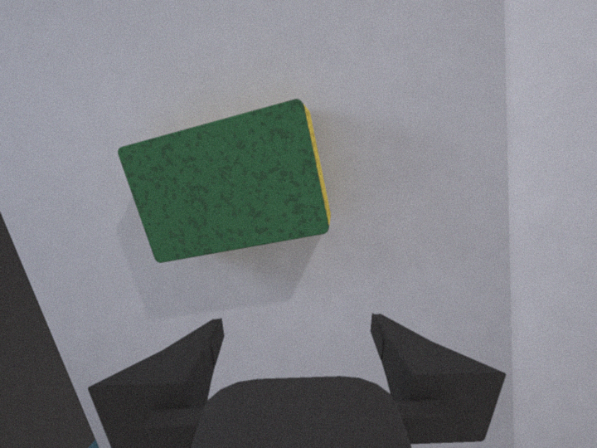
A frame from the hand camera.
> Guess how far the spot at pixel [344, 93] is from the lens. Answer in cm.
16.2
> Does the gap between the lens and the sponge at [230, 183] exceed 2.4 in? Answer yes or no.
Yes
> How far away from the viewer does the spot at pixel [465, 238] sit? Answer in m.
0.172
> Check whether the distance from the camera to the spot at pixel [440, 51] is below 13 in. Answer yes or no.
Yes
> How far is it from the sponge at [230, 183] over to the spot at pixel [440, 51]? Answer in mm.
131
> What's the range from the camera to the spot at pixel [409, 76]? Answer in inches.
6.1
